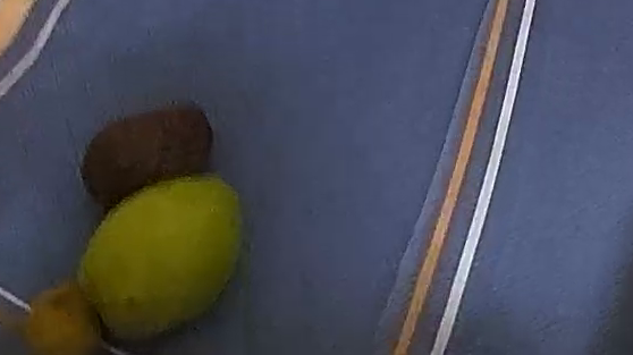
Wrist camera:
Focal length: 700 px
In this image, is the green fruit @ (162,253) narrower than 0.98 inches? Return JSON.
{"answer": false}

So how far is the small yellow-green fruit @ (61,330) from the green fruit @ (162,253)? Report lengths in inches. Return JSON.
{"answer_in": 1.6}

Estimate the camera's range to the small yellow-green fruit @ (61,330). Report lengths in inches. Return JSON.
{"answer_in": 7.2}

